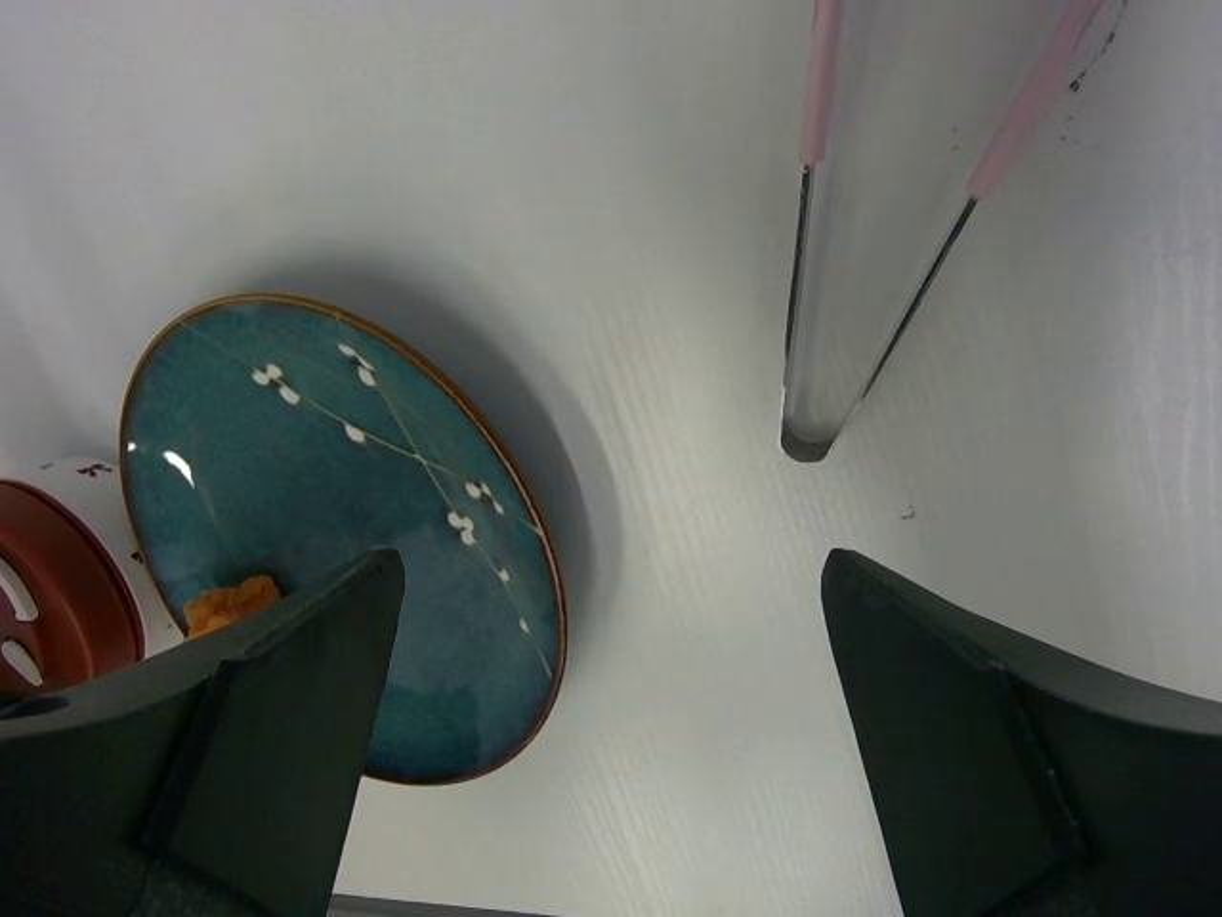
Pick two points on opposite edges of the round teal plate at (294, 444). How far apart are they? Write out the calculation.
Real size ≈ 20.7 cm
Edges: (143, 357), (555, 698)
Size in the image = √((555 − 143)² + (698 − 357)²) = 535 px
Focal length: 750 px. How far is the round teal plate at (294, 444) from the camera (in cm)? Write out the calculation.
Depth = focal length × real size ÷ size in the image = 750 × 20.7 ÷ 535 = 29.0 cm
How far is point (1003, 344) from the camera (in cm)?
20.2
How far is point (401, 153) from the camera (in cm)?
24.8
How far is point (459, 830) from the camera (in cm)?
36.9
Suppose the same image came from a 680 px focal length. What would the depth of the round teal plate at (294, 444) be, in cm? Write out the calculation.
Depth = focal length × real size ÷ size in the image = 680 × 20.7 ÷ 535 = 26.3 cm
